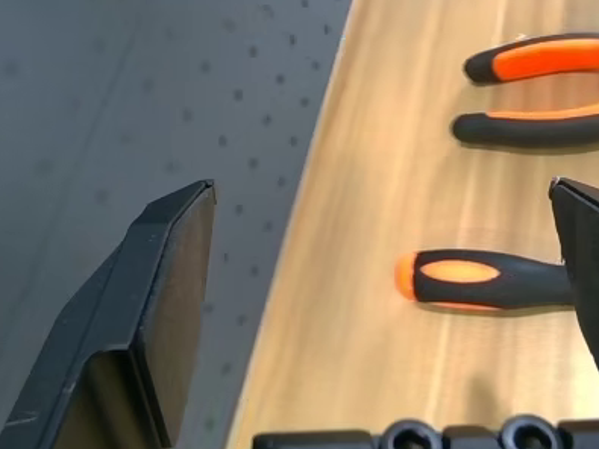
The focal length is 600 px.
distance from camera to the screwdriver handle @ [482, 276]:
243 millimetres
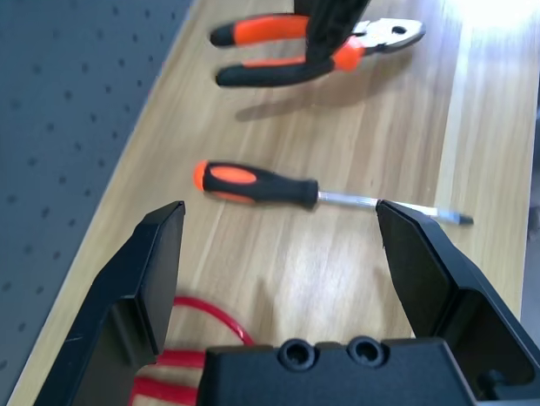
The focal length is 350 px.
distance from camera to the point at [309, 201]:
227 millimetres
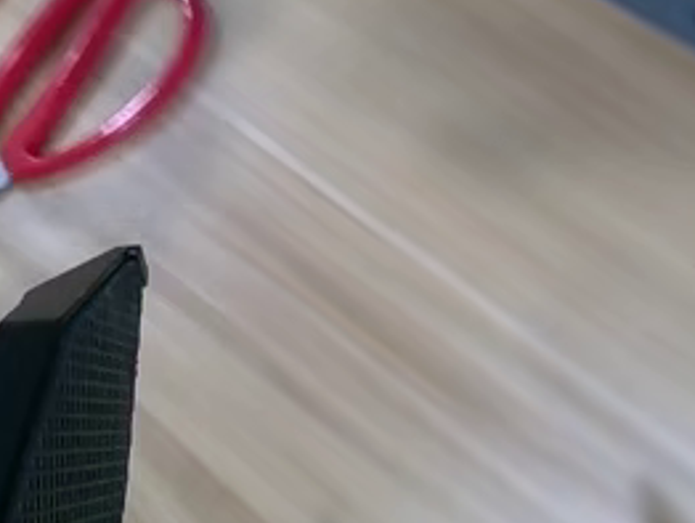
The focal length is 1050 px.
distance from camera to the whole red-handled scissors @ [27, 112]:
322 millimetres
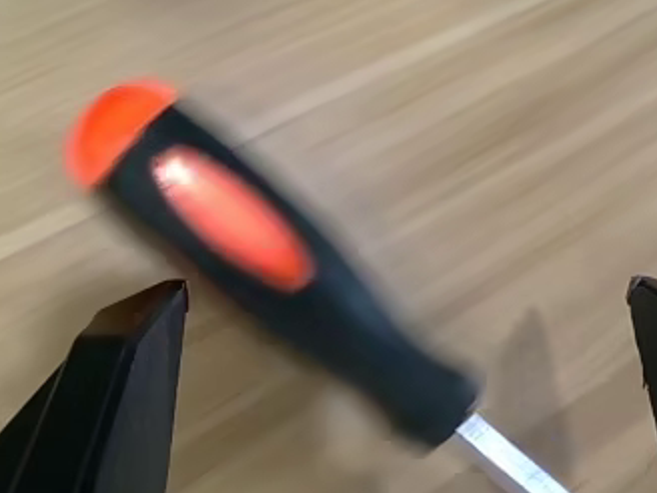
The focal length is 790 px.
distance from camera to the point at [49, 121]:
161 millimetres
